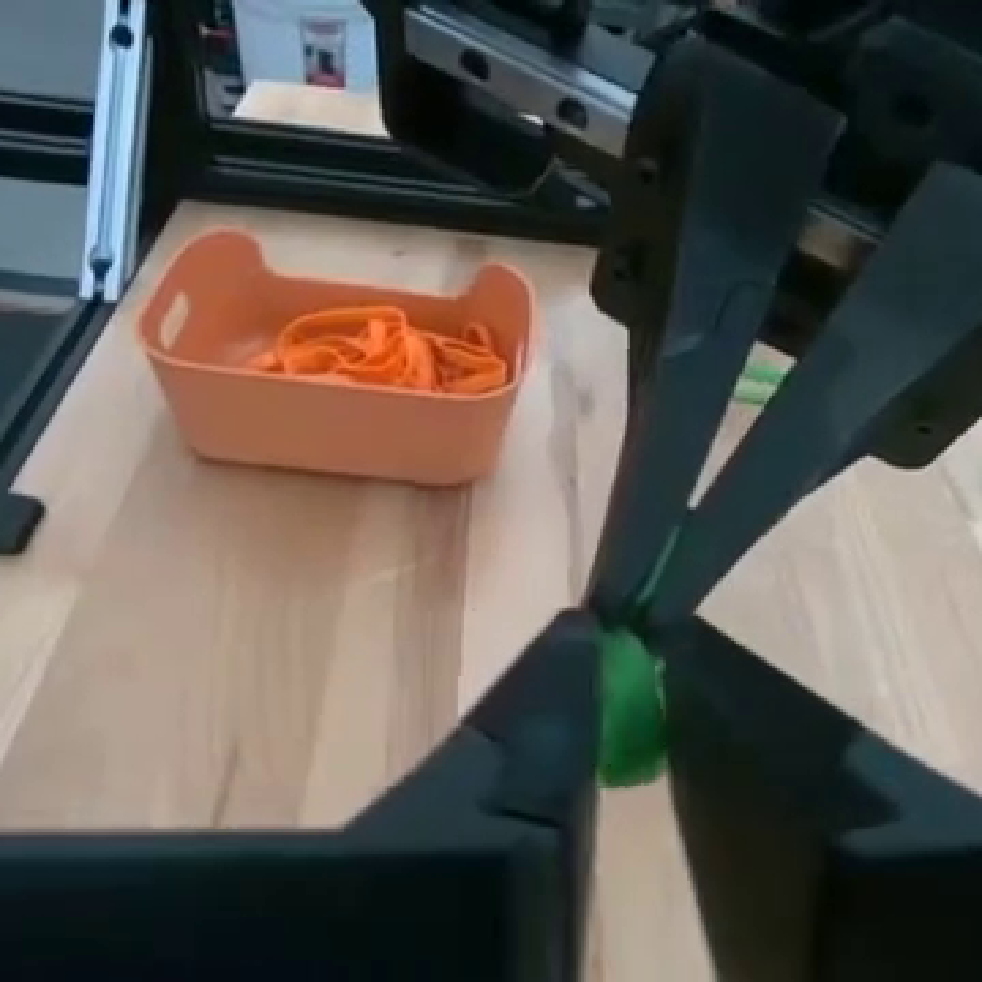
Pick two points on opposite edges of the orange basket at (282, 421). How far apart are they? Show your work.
True size ≈ 15.2 cm
Opposite edges: (140, 335), (516, 383)
Apparent size = √((516 − 140)² + (383 − 335)²) = 379 px
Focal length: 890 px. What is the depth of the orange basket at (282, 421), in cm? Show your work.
Distance from the camera = focal length × true size ÷ apparent size = 890 × 15.2 ÷ 379 = 35.7 cm
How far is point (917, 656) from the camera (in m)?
0.36
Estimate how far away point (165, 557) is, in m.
0.34
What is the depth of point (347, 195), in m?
0.53
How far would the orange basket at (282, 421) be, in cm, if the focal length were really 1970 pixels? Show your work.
Distance from the camera = focal length × true size ÷ apparent size = 1970 × 15.2 ÷ 379 = 79.0 cm
